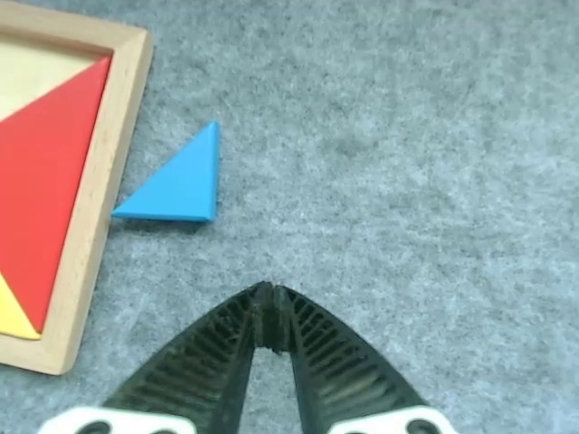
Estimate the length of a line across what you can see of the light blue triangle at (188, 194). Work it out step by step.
Real size: about 2.5 cm
Opposite edges: (163, 166), (212, 220)
Size in pixels = sqrt((212 - 163)^2 + (220 - 166)^2) = 73 px
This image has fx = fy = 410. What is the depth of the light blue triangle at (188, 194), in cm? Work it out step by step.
Distance from the camera = focal length * real size / size in pixels = 410 * 2.5 / 73 = 14.0 cm
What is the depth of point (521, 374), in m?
0.141
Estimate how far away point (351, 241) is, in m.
0.145
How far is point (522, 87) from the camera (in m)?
0.149
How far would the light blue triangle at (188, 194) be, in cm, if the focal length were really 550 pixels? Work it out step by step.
Distance from the camera = focal length * real size / size in pixels = 550 * 2.5 / 73 = 18.8 cm
